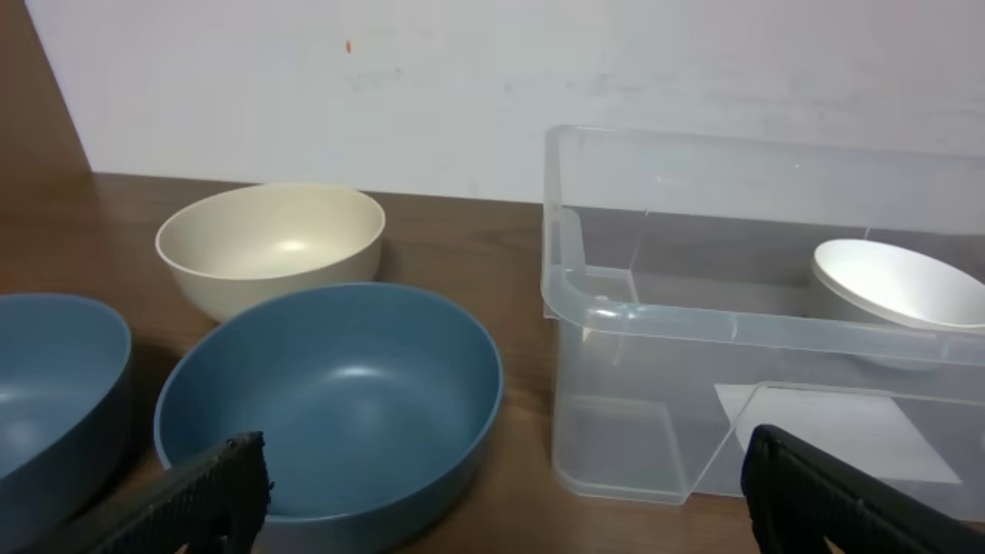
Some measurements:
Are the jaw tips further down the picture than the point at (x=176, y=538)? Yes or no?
No.
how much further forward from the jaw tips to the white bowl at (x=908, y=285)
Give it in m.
0.261 m.
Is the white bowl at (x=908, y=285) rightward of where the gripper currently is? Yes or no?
Yes.
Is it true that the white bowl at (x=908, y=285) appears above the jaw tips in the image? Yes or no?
Yes.
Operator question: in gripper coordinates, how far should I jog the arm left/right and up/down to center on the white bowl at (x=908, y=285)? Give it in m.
Right 0.311 m, down 0.096 m.
